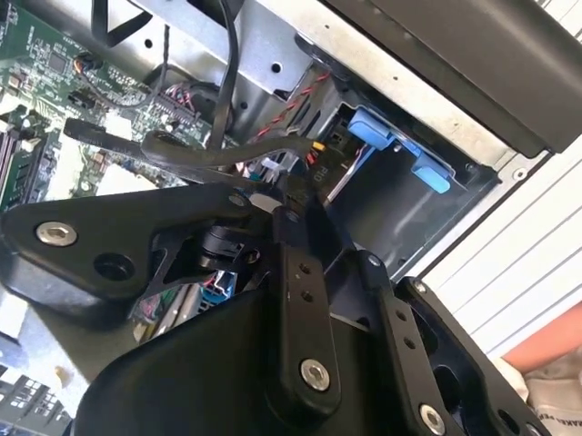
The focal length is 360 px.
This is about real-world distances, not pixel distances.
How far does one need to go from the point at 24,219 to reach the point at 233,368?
4.9 cm

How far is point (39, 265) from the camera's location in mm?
63

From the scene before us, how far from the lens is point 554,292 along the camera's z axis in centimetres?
37.7

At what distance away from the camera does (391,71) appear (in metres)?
0.118

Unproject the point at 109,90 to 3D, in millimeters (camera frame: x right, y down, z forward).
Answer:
(-137, -96, 270)

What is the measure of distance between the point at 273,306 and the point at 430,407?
0.122ft

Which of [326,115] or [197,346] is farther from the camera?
[326,115]

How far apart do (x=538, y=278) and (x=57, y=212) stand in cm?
42.8

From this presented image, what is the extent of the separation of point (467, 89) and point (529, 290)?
1.125 ft

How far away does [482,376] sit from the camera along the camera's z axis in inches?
3.40

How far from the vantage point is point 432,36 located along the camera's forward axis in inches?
4.38

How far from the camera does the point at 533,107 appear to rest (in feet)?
0.393

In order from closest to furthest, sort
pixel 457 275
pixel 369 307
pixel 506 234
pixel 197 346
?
1. pixel 197 346
2. pixel 369 307
3. pixel 506 234
4. pixel 457 275

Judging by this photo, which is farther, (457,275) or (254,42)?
(457,275)

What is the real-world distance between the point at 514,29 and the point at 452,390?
0.109 metres

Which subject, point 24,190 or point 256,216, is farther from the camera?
point 24,190

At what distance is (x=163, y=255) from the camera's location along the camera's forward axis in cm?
9.1

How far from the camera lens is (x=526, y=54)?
0.372 ft

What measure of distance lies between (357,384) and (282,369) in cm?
2.1

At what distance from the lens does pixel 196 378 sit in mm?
62

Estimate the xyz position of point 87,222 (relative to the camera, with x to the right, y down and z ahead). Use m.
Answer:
(-0.043, 0.001, 0.075)

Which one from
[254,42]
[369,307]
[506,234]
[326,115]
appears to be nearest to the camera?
[369,307]

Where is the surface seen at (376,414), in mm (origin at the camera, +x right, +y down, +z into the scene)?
(17, 39, 70)
